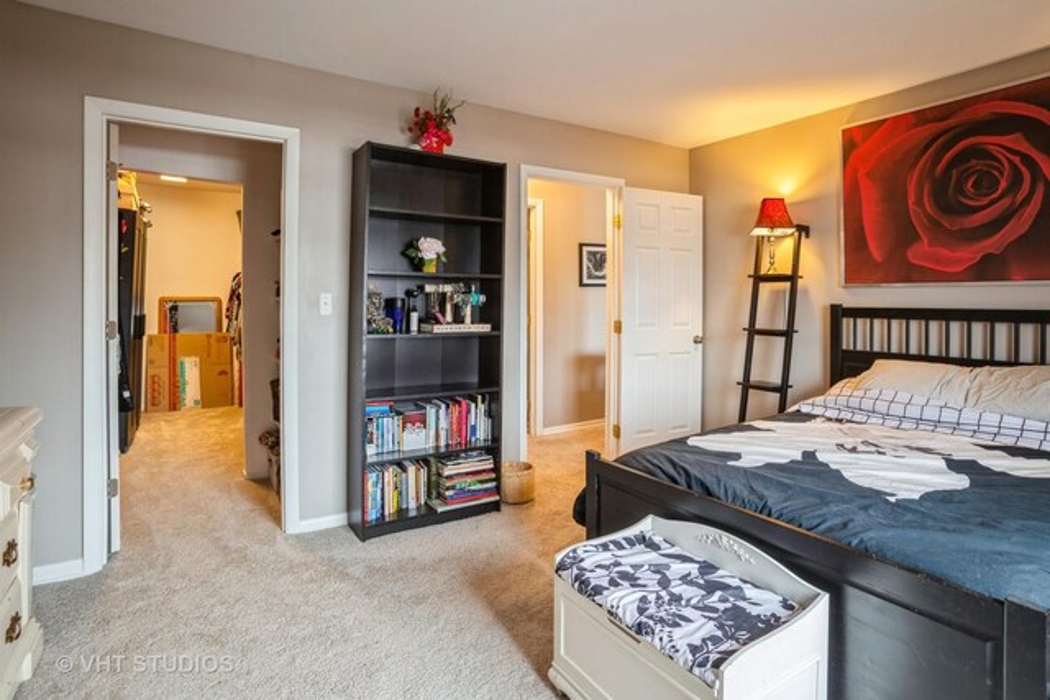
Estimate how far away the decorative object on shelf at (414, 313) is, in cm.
331.4
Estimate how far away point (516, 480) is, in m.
3.549
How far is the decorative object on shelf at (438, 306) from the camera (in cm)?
337.5
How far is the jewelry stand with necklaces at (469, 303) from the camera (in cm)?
341.9
